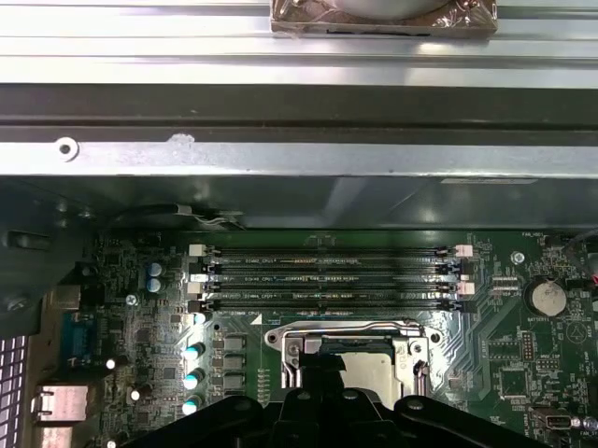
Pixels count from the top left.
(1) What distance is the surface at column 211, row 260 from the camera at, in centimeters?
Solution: 21.4
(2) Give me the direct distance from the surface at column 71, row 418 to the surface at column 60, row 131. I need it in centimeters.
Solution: 17.0
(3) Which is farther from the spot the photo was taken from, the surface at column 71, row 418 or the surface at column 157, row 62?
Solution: surface at column 157, row 62
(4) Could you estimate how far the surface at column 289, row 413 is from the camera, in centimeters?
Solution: 10.7
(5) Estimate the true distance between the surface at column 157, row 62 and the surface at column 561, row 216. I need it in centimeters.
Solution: 26.4
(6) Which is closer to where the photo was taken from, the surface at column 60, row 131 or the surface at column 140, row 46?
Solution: surface at column 60, row 131
